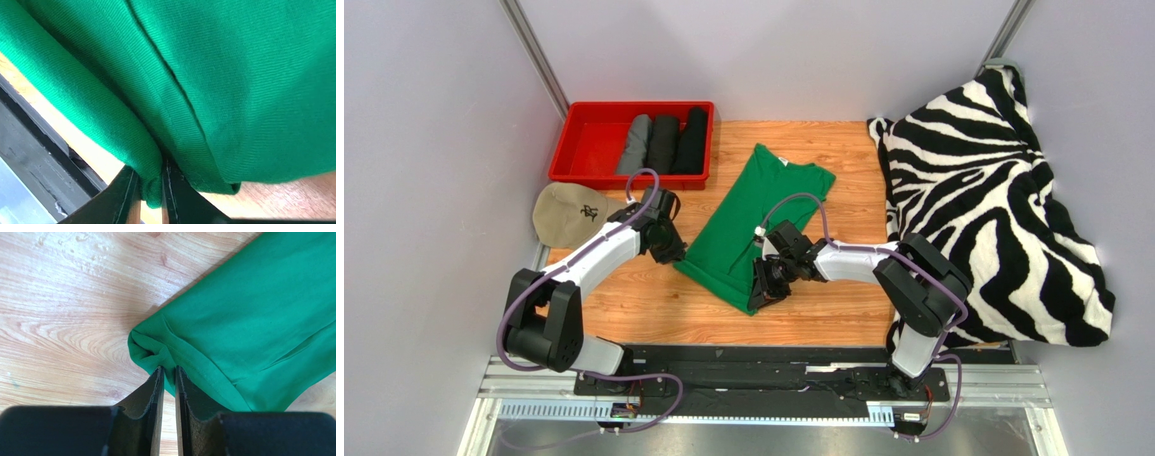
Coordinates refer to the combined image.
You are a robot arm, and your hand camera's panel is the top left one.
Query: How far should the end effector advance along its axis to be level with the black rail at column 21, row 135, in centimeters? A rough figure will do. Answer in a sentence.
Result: The approach depth from the fingertips to the black rail at column 21, row 135 is about 10 centimeters.
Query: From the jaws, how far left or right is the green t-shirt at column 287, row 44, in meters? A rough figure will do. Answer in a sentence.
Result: Relative to the jaws, the side-to-side position of the green t-shirt at column 287, row 44 is 0.04 meters right.
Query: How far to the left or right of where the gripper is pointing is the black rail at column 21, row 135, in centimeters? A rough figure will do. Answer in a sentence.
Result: Lining my fingers up with the black rail at column 21, row 135 takes a sideways move of 12 centimeters left.
